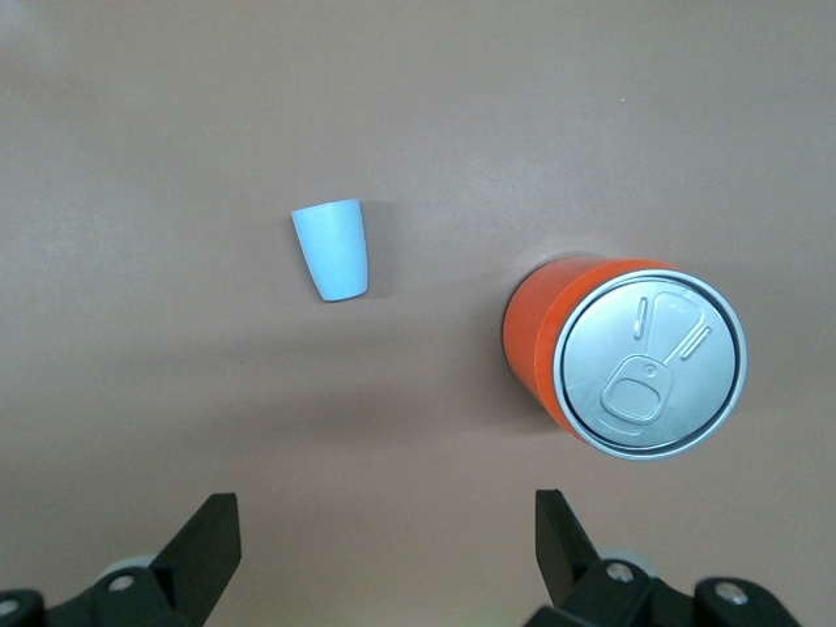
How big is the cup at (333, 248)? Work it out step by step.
Real span: about 10.7 cm
Opposite edges: (324, 204), (343, 298)
Span in the image = sqrt((343 - 324)^2 + (298 - 204)^2) = 96 px
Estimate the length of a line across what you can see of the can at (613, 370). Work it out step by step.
Real span: about 16.4 cm
Opposite edges: (580, 438), (667, 264)
Span in the image = sqrt((667 - 580)^2 + (438 - 264)^2) = 195 px
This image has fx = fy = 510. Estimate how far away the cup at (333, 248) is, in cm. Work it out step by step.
Distance = focal length * real span / span in the image = 510 * 10.7 / 96 = 56.8 cm
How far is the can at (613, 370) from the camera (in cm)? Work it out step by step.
Distance = focal length * real span / span in the image = 510 * 16.4 / 195 = 42.9 cm
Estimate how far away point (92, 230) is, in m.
0.607
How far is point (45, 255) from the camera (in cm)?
61.0
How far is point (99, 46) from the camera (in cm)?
57.9
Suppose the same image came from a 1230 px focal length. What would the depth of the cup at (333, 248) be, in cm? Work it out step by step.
Distance = focal length * real span / span in the image = 1230 * 10.7 / 96 = 137.1 cm
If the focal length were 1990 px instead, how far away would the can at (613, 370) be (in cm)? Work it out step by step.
Distance = focal length * real span / span in the image = 1990 * 16.4 / 195 = 167.4 cm
